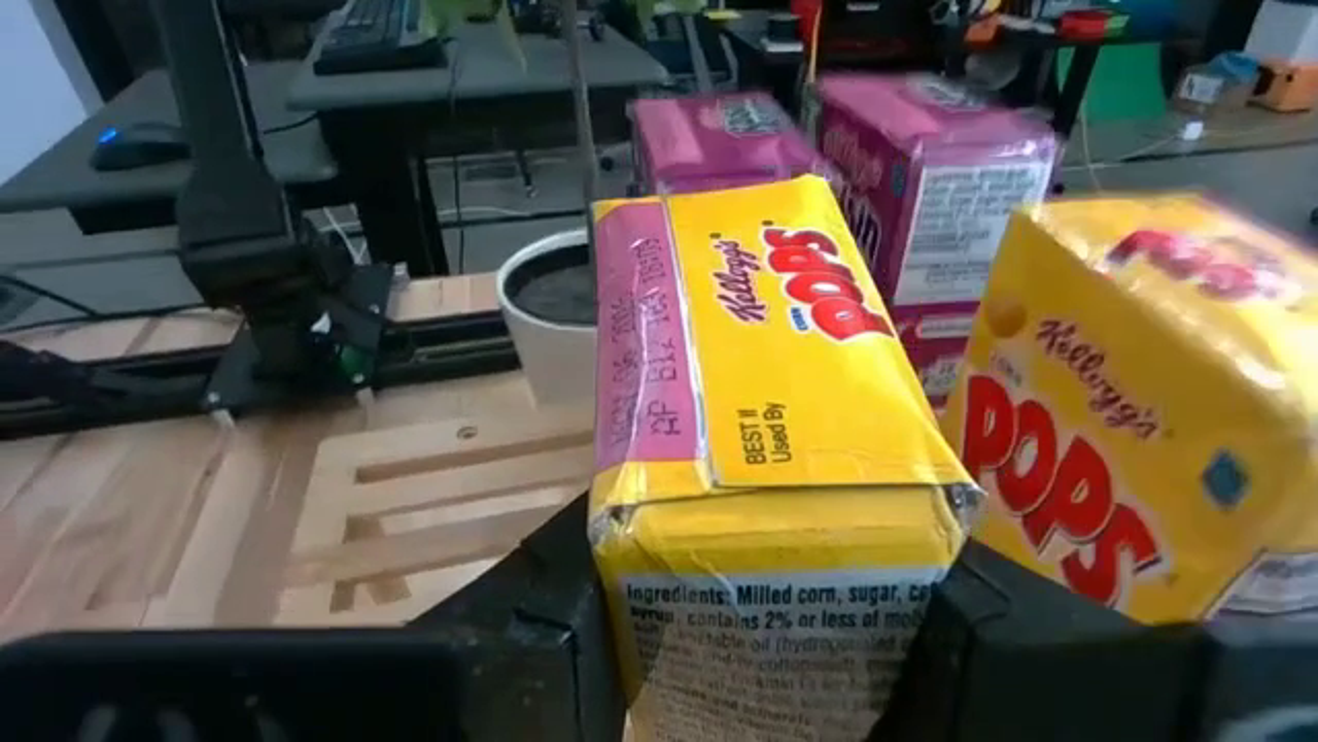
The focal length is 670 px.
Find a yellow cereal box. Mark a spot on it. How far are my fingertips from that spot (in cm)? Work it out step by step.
Where the fingertips would meet: pixel (736, 487), depth ≈ 10.9 cm
Yellow cereal box: pixel (775, 528), depth ≈ 6.5 cm
Forward = object depth − fingertip depth = 6.5 − 10.9 = -4.4 cm
Right of the fingertips ≈ -0.1 cm
Down from the fingertips ≈ -0.3 cm
Total distance = √(forward² + right² + down²) = √((-4.4)² + (-0.1)² + (-0.3)²) = 4.4 cm
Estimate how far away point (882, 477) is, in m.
0.07
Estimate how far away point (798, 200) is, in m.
0.11
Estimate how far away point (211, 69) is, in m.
0.44
